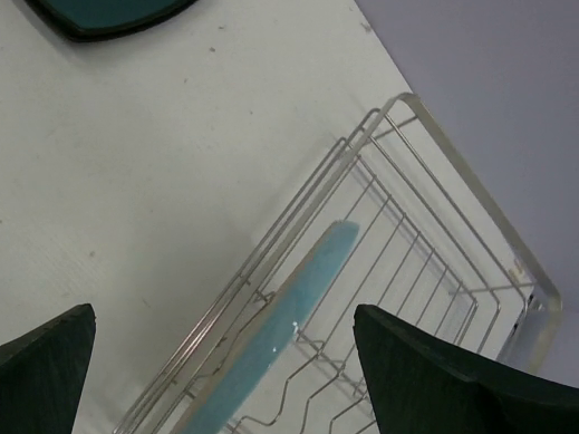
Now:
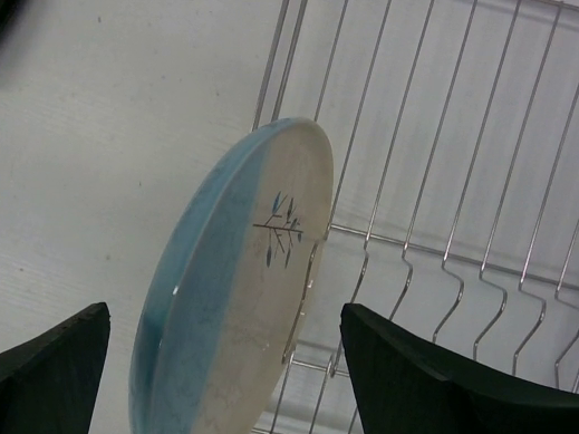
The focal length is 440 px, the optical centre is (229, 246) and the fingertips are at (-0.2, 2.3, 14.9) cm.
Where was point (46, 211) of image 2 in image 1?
[59, 185]
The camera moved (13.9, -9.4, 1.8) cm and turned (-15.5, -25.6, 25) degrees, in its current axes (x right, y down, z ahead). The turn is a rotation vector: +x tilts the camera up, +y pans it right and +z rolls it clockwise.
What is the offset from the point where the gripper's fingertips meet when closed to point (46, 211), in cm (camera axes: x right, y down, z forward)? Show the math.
Same point in image 1: (59, 185)
Lens distortion: small
With the camera's turn undone = (59, 185) rotated by (15.5, 25.6, -25) degrees = (220, 104)
Disparity in x = 220 - 46 = 174 px
Pixels from centre = 220 - 229 = -9 px
Depth = (focal length * move right - pixels from centre * move ahead) / disparity = (440 * 13.9 - (-9) * 1.8) / 174 = (6116 - (-16.2)) / 174 = 6132.2 / 174 = 35.2 cm
Right of the camera = (x - centre x) * depth / focal length = (46 - 229) * 35.2 / 440 = -14.6 cm
Down from the camera = (y - centre y) * depth / focal length = (211 - 246) * 35.2 / 440 = -2.8 cm
From the fingertips = (right, down, depth) - fingertips = (-14.6, -2.8, 35.2) - (-0.2, 2.3, 14.9) = (-14.4, -5.1, 20.3) cm
Is that point where the fingertips would close? no
